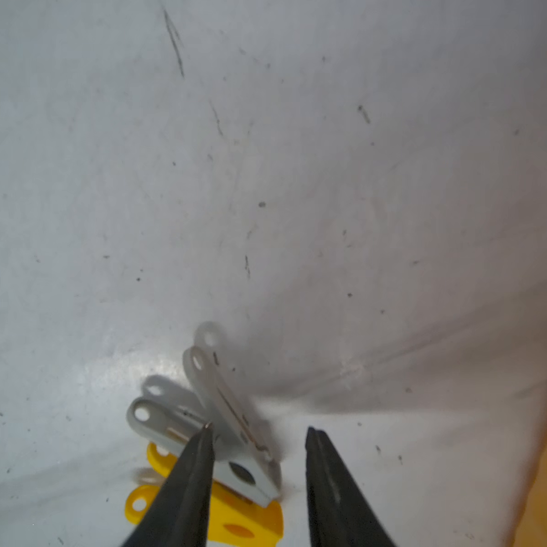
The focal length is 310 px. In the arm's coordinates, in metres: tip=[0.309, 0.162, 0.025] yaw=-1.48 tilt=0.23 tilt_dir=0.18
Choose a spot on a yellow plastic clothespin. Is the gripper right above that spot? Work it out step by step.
Yellow plastic clothespin: at (240, 523)
Going straight down, the gripper lands at: (264, 420)
Gap right in the image ≈ -0.008 m
Gap up in the image ≈ -0.031 m
Image right, in the arm's axes = (cos(yaw), sin(yaw)) = (cos(-1.48), sin(-1.48)) = (0.091, -0.996)
Image up, in the arm's axes = (-sin(yaw), cos(yaw)) = (0.996, 0.091)
Move = gap right × image right + gap up × image up = -0.008 × (0.091, -0.996) + (-0.031) × (0.996, 0.091) = (-0.032, 0.005) m
New position = tip + move = (0.309, 0.162) + (-0.032, 0.005) = (0.277, 0.167) m
Distance to move = √((-0.032)² + 0.005²) = 0.032 m
Lined up (within 0.02 m)? 0.032 ≥ 0.02, so no
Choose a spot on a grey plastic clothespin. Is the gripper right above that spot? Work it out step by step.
Grey plastic clothespin: at (228, 402)
Going straight down, the gripper lands at: (264, 420)
Gap right in the image ≈ -0.012 m
Gap up in the image ≈ 0.009 m
Image right, in the arm's axes = (cos(yaw), sin(yaw)) = (cos(-1.48), sin(-1.48)) = (0.091, -0.996)
Image up, in the arm's axes = (-sin(yaw), cos(yaw)) = (0.996, 0.091)
Move = gap right × image right + gap up × image up = -0.012 × (0.091, -0.996) + 0.009 × (0.996, 0.091) = (0.008, 0.013) m
New position = tip + move = (0.309, 0.162) + (0.008, 0.013) = (0.317, 0.175) m
Distance to move = √(0.008² + 0.013²) = 0.015 m
Lined up (within 0.02 m)? 0.015 < 0.02, so yes
